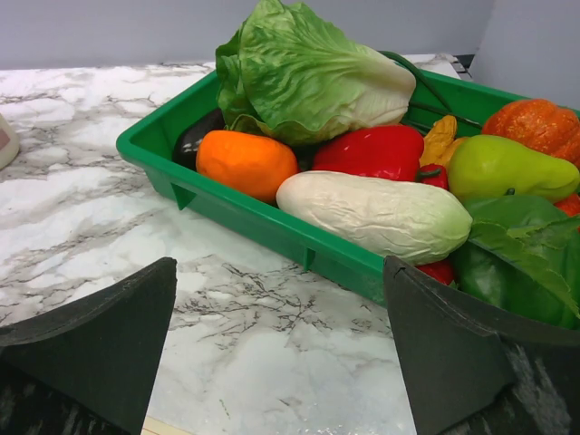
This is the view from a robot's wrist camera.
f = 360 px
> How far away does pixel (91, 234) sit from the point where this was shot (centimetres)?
31 cm
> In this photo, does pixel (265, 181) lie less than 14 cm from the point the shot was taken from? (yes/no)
no
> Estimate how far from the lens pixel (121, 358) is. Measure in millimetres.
102 mm
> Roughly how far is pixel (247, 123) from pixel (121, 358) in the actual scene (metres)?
0.21 m
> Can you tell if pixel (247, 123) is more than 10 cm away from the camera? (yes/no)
yes
